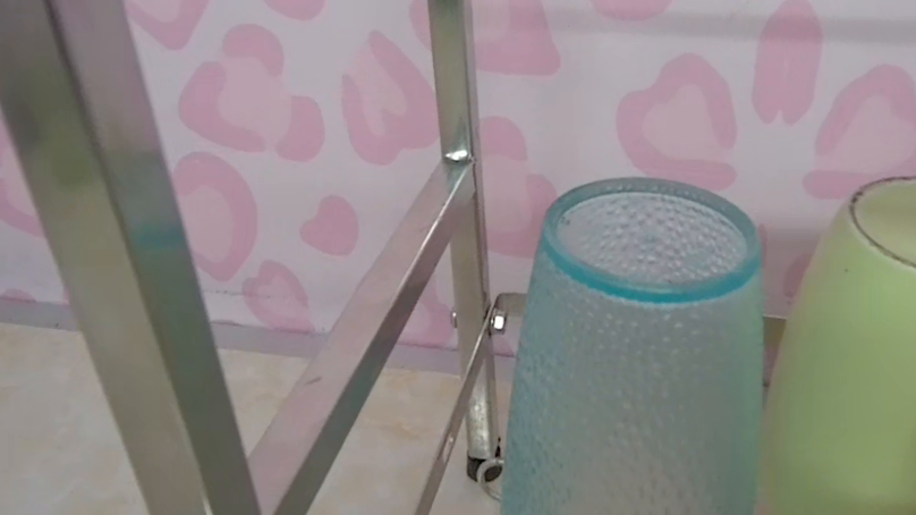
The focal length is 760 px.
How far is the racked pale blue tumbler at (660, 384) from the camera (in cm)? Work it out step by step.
True size ≈ 6.5 cm
Opposite edges: (515, 366), (763, 397)
Size in the image = √((763 − 515)² + (397 − 366)²) = 250 px
Depth = focal length × true size / size in the image = 760 × 6.5 / 250 = 19.8 cm
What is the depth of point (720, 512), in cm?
20.2
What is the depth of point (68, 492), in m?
0.335
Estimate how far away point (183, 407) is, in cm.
11.4
